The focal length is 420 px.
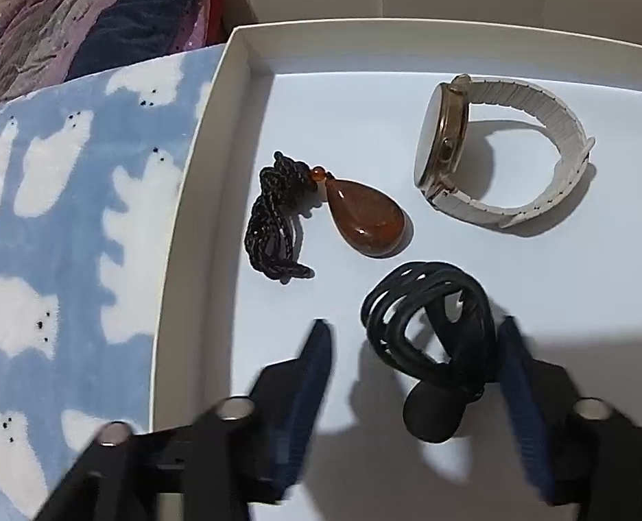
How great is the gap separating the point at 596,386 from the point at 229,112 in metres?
0.193

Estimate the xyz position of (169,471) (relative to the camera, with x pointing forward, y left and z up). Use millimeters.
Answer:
(72, 31, -41)

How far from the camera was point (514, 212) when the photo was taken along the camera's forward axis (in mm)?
142

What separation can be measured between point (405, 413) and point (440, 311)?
36 mm

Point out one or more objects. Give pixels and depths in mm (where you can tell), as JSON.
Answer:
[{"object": "white tray", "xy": [193, 199], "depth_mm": 155}, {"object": "amber pendant", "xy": [367, 216], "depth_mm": 160}, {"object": "white-strapped watch", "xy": [495, 151], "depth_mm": 173}, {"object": "coiled black bracelet", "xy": [429, 329]}]

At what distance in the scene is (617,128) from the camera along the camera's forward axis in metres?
0.169

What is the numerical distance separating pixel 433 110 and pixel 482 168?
4.2 cm

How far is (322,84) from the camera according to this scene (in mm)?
199

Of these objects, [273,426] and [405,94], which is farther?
[405,94]

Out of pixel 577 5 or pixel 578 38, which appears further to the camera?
pixel 577 5

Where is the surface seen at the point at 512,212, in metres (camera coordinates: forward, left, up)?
(0.143, -0.070, 0.017)

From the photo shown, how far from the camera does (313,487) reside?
5.42 inches

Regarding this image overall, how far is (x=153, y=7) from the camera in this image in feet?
2.018

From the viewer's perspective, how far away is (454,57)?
0.182 meters

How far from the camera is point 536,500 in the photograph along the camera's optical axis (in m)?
0.123

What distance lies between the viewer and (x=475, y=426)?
0.449 feet

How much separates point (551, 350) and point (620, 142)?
0.116 m

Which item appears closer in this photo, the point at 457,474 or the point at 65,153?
the point at 457,474
